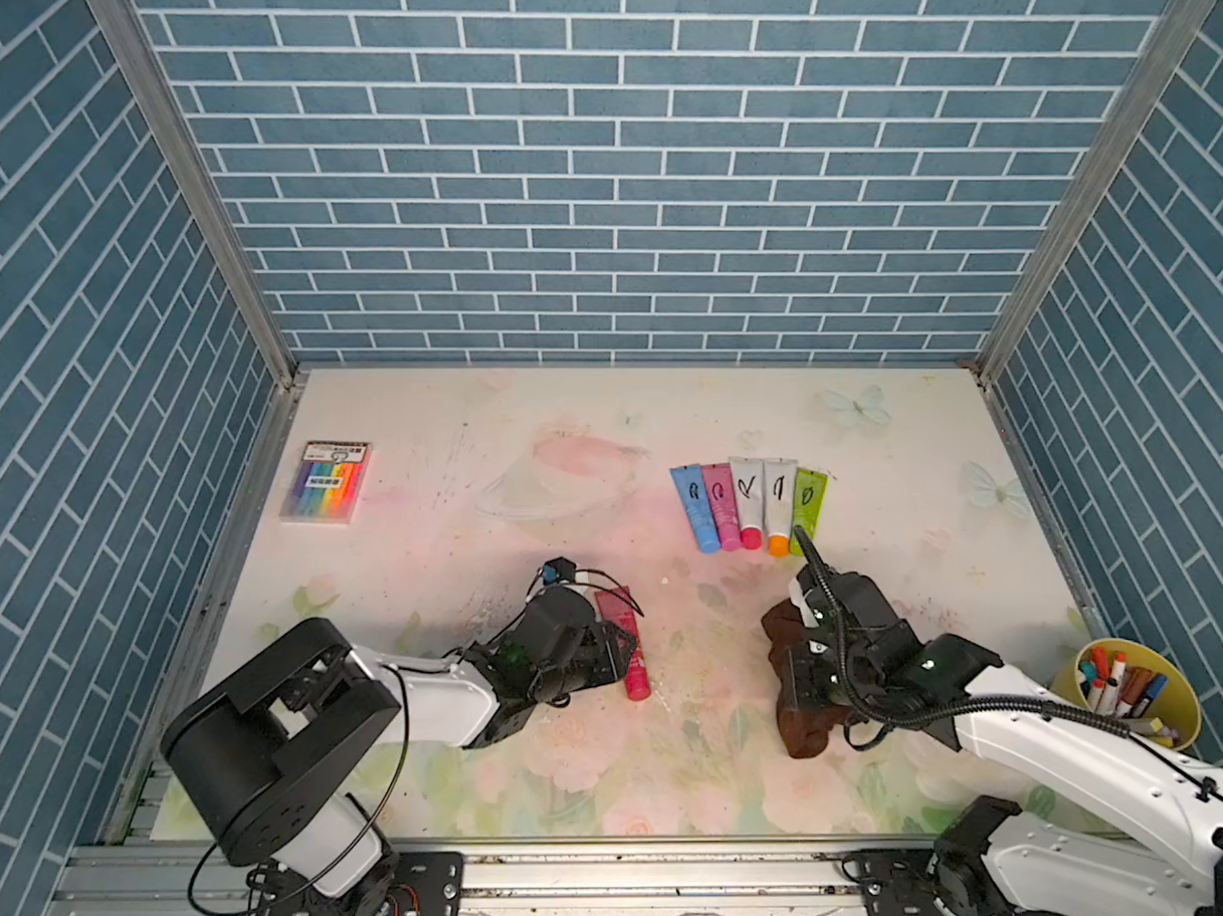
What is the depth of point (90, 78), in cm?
82.3
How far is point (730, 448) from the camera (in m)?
1.132
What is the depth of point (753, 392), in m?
1.212
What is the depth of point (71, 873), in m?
0.775
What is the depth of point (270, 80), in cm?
90.2
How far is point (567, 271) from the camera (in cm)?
112.6
